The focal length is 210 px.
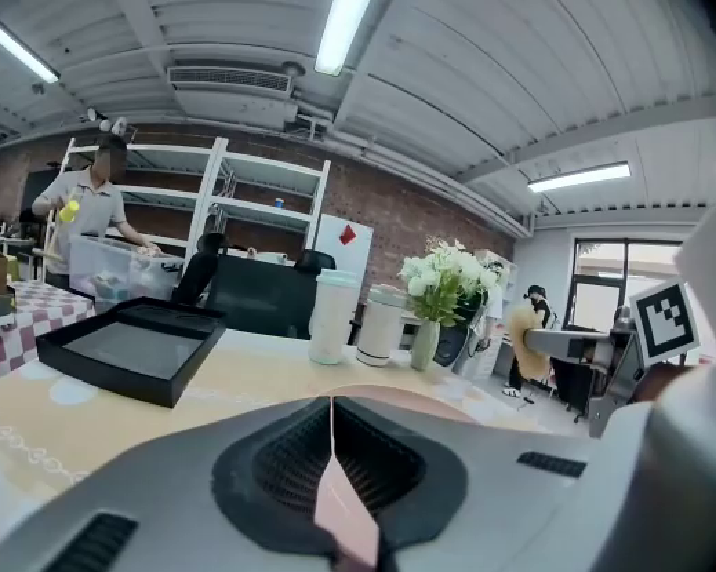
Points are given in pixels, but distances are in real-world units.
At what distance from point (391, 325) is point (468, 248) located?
11.035 feet

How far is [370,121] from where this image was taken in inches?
85.41

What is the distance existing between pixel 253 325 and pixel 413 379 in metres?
0.98

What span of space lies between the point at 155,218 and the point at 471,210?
14.233ft

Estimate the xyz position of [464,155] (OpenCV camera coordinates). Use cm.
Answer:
(143.9, -173.0, 242.7)

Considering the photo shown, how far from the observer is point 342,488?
5.16 inches

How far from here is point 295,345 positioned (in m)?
0.47

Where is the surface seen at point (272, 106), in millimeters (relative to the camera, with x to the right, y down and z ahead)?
(-802, -1846, 1638)

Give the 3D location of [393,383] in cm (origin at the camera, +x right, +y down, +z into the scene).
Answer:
(7.4, 19.2, 38.7)

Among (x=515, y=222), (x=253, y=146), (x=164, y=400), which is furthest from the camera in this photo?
(x=515, y=222)

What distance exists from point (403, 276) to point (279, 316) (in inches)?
36.28

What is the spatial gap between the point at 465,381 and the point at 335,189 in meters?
2.50

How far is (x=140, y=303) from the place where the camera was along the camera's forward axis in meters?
0.33

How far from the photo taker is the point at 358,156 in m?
2.30

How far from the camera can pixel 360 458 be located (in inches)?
2.97

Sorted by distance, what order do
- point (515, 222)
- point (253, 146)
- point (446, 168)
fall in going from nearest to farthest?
point (253, 146) → point (446, 168) → point (515, 222)

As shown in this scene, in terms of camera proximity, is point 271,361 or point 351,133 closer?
point 271,361

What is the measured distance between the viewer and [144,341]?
23.7 centimetres

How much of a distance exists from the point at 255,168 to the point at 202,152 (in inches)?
20.20

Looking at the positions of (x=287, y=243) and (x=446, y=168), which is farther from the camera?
(x=446, y=168)

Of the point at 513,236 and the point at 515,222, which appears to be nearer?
the point at 515,222

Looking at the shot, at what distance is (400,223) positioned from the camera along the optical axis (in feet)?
9.14

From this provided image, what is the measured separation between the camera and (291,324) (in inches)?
48.66
